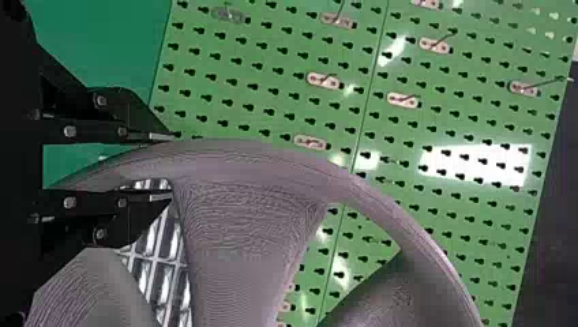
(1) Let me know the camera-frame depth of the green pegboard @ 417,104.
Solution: 0.627 metres
